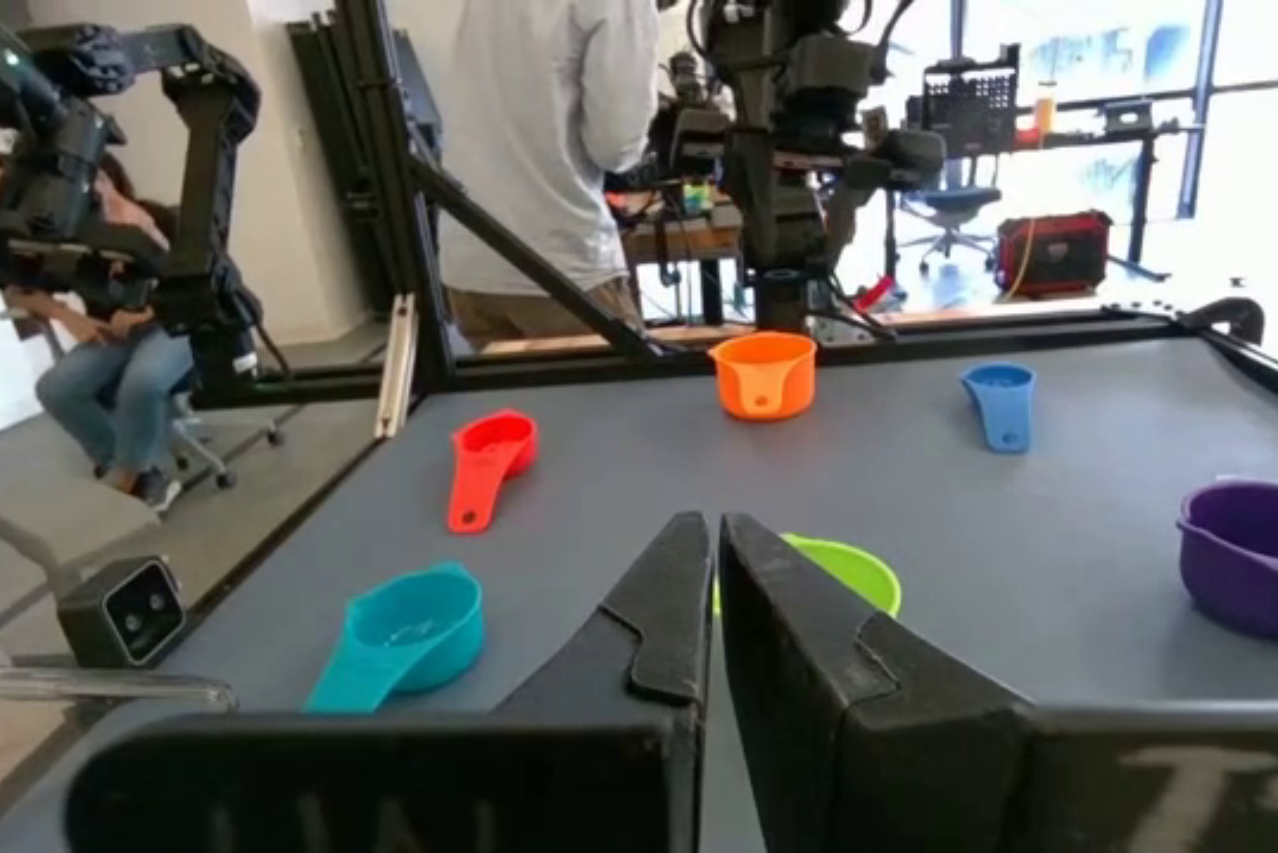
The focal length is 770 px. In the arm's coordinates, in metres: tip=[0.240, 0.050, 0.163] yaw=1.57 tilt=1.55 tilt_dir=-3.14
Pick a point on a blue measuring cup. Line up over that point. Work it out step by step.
Blue measuring cup: at (386, 654)
Where the gripper would land: below the image
Error right in the image ≈ -0.156 m
Error up in the image ≈ 0.200 m
Image right, in the arm's axes = (cos(yaw), sin(yaw)) = (cos(1.57), sin(1.57)) = (0.001, 1.000)
Image up, in the arm's axes = (-sin(yaw), cos(yaw)) = (-1.000, 0.001)
Move = error right × image right + error up × image up = -0.156 × (0.001, 1.000) + 0.200 × (-1.000, 0.001) = (-0.200, -0.156) m
New position = tip + move = (0.240, 0.050) + (-0.200, -0.156) = (0.040, -0.106) m
Length of the move = √((-0.200)² + (-0.156)²) = 0.254 m
Already lined up (within 0.02 m)? 0.254 ≥ 0.02, so no
